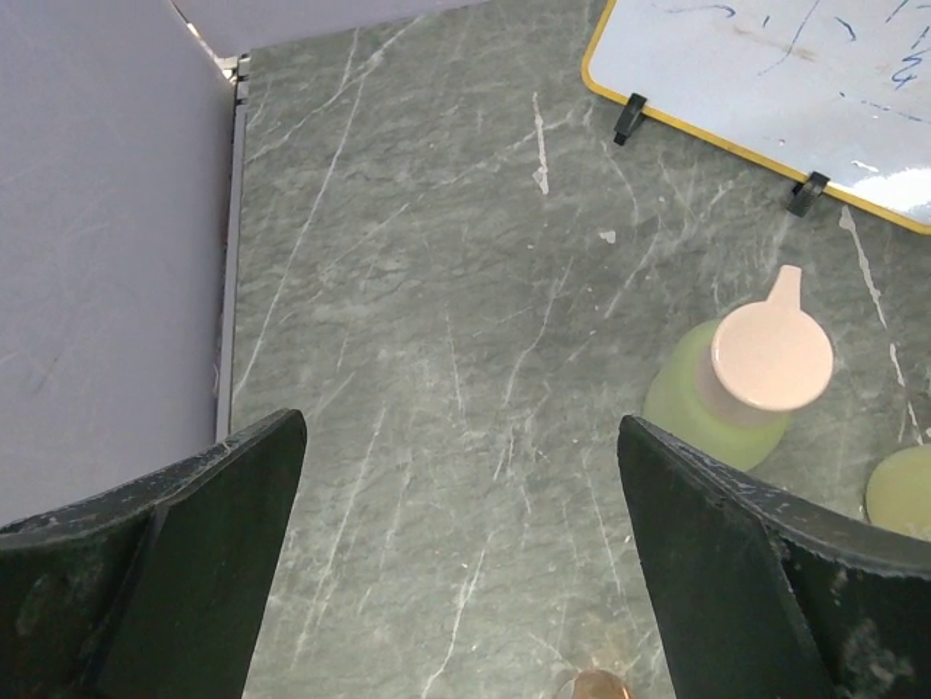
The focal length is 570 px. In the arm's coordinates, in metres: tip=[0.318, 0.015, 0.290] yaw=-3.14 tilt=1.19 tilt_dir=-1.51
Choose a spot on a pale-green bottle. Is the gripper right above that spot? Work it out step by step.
Pale-green bottle: at (728, 393)
Spot straight below the gripper: (527, 498)
Gap right in the image ≈ 0.095 m
Gap up in the image ≈ 0.031 m
Image right, in the arm's axes = (cos(yaw), sin(yaw)) = (cos(-3.14), sin(-3.14)) = (-1.000, -0.002)
Image up, in the arm's axes = (-sin(yaw), cos(yaw)) = (0.002, -1.000)
Move = gap right * image right + gap up * image up = 0.095 * (-1.000, -0.002) + 0.031 * (0.002, -1.000) = (-0.095, -0.031) m
New position = tip + move = (0.318, 0.015) + (-0.095, -0.031) = (0.223, -0.016) m
Length of the move = sqrt((-0.095)^2 + (-0.031)^2) = 0.100 m
Lined up (within 0.02 m)? 0.100 >= 0.02, so no
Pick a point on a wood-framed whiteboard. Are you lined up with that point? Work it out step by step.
Wood-framed whiteboard: at (771, 88)
Spot straight below the gripper: (527, 498)
Gap right in the image ≈ 0.189 m
Gap up in the image ≈ 0.289 m
Image right, in the arm's axes = (cos(yaw), sin(yaw)) = (cos(-3.14), sin(-3.14)) = (-1.000, -0.002)
Image up, in the arm's axes = (-sin(yaw), cos(yaw)) = (0.002, -1.000)
Move = gap right * image right + gap up * image up = 0.189 * (-1.000, -0.002) + 0.289 * (0.002, -1.000) = (-0.188, -0.289) m
New position = tip + move = (0.318, 0.015) + (-0.188, -0.289) = (0.130, -0.274) m
Length of the move = sqrt((-0.188)^2 + (-0.289)^2) = 0.345 m
Lined up (within 0.02 m)? 0.345 >= 0.02, so no
